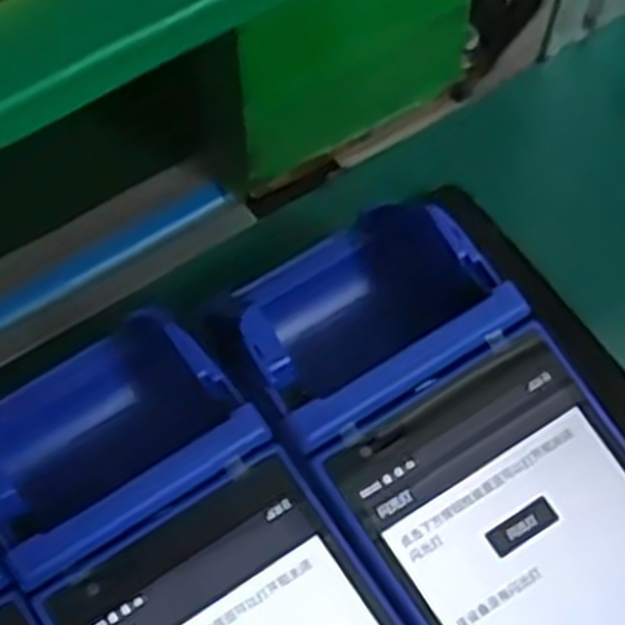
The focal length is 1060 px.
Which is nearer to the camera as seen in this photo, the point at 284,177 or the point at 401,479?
the point at 401,479

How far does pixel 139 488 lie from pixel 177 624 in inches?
1.50

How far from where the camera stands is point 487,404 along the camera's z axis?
0.300 m

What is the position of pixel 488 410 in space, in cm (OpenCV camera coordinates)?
(5.0, 2.8, 30.0)

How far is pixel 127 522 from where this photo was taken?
279 mm

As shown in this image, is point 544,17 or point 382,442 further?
point 544,17

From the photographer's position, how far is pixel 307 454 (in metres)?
0.287

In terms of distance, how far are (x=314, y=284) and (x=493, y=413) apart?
80 mm

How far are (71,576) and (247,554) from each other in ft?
0.155

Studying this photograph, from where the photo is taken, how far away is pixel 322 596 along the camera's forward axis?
0.277 metres

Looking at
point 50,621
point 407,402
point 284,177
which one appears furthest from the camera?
point 284,177

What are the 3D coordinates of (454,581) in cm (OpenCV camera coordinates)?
(3.9, 7.3, 28.1)

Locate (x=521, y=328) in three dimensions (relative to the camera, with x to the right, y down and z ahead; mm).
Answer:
(60, 5, 306)

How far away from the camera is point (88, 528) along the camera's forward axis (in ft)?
0.904

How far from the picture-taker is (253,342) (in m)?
0.296

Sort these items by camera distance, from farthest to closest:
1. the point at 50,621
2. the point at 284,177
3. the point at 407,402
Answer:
the point at 284,177, the point at 407,402, the point at 50,621

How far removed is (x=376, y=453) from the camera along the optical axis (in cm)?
29.1

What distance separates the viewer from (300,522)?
283mm

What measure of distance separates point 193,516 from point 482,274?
110 mm

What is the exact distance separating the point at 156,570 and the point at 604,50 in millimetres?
277

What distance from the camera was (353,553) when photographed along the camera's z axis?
28.1 centimetres

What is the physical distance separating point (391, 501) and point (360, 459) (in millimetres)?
14

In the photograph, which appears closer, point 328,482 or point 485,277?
point 328,482
